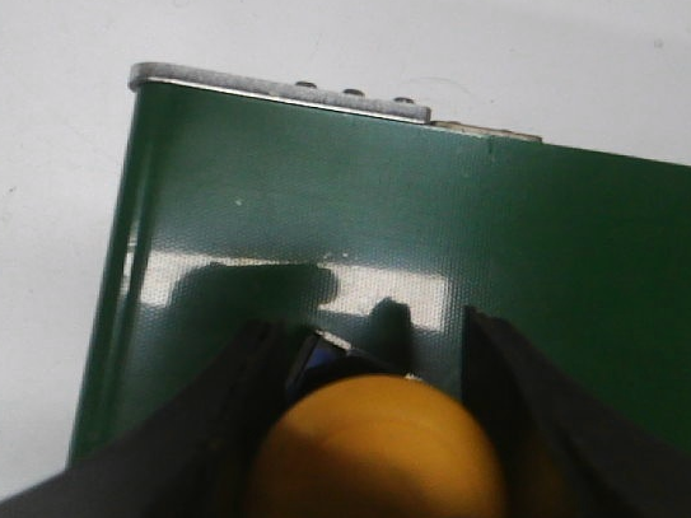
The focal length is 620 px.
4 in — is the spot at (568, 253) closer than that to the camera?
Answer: no
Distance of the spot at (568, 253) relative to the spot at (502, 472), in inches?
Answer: approx. 3.4 in
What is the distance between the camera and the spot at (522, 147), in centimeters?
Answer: approx. 17.2 cm
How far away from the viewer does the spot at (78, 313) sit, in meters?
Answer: approx. 0.226 m
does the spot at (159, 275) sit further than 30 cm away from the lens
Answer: no
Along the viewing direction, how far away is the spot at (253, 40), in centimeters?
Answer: approx. 23.8 cm
